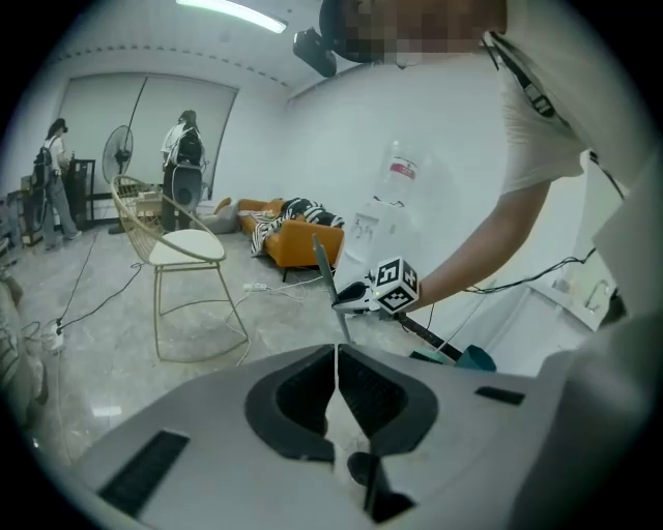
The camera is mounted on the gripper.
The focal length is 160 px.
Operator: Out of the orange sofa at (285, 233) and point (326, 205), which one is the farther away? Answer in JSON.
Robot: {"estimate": "point (326, 205)"}
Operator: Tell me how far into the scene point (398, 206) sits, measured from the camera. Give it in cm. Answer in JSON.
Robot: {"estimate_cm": 100.2}
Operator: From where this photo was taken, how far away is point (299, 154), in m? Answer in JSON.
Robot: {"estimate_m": 2.155}
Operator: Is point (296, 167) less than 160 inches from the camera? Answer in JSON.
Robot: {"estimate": true}
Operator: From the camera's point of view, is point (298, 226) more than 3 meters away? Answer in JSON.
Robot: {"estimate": false}
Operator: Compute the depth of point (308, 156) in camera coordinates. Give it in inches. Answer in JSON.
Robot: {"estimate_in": 79.3}
